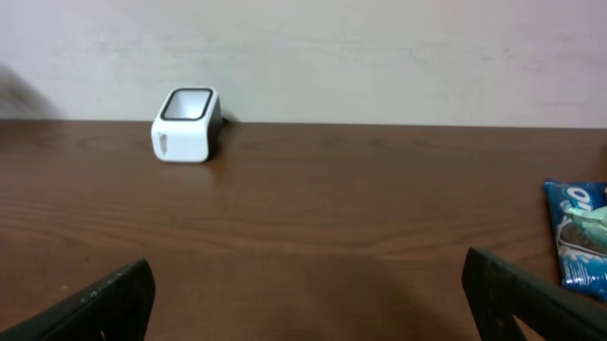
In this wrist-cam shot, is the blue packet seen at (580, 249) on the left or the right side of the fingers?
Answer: right
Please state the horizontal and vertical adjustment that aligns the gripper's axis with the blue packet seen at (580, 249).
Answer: right by 269 millimetres and down by 121 millimetres
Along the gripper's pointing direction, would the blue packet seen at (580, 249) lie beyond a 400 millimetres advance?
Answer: no
